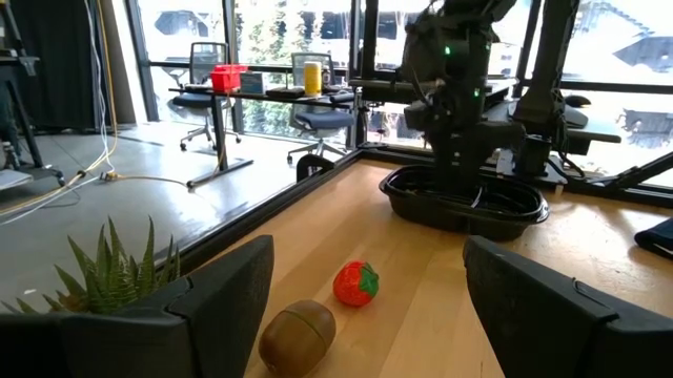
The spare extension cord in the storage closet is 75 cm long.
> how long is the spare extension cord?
The spare extension cord is 75 cm long.
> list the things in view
Gripper fingers, a toy-looking strawberry, a brown acorn-like object, a spiky green plant, a black tray, a robot arm, a wooden table, desks, office chairs, cables and windows.
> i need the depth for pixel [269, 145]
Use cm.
350.4 cm
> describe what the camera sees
A black gripper is over a wooden table with a strawberry and a brown acorn-like object, with a black tray, a second robot arm and an office with large windows behind.
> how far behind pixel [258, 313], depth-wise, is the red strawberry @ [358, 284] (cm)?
23.7 cm
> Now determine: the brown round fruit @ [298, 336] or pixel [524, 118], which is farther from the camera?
Pixel [524, 118]
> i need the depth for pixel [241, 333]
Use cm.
8.2 cm
